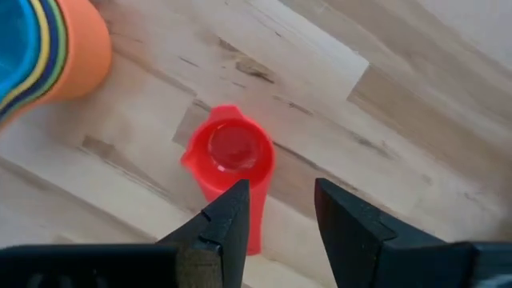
**Question:** How far must the arm move sideways so the gripper is aligned with the red cup at (232, 153) in meters? Roughly is fine. Positive means left.
**Answer:** 0.03

**Question:** In this picture, how far from the camera is the red cup at (232, 153) in meters? Roughly is fine.
**Answer:** 0.21

